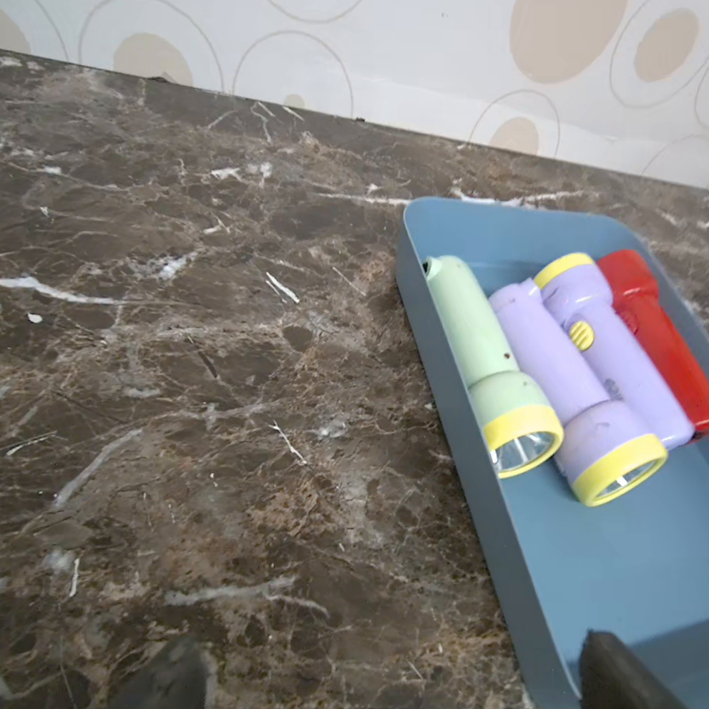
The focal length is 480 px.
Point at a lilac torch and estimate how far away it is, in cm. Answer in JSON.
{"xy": [575, 287], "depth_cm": 28.8}
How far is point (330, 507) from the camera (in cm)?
21.5
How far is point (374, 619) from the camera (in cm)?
19.5
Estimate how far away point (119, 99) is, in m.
0.330
